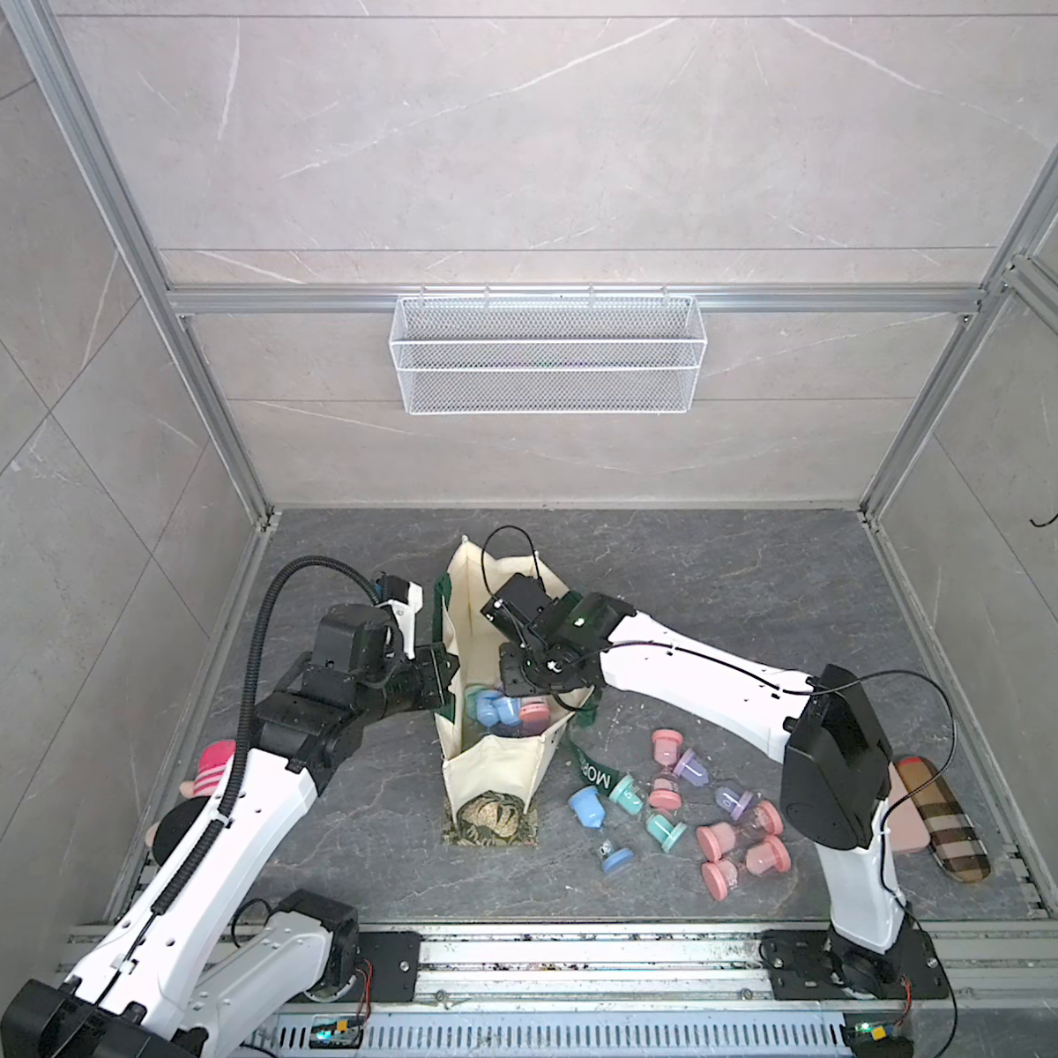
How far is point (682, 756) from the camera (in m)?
0.884
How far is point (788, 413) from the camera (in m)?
1.111
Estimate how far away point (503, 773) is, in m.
0.762
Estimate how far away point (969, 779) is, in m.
0.903
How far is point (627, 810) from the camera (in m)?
0.859
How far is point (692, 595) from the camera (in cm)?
110.6
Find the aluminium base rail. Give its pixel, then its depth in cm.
(786, 976), 74.1 cm
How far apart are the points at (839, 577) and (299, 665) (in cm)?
93.5
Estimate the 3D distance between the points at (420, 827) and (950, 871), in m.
0.674
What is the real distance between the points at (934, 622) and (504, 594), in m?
0.862
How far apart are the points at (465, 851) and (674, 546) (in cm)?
63.1
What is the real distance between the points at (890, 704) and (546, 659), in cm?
63.8
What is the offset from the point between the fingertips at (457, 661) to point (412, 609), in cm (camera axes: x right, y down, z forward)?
-4.0, -6.9, -7.7
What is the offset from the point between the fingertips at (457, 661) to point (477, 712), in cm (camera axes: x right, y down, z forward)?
1.3, 9.0, 11.9
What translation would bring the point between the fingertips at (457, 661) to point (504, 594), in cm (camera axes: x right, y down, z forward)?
6.4, -8.7, -11.9
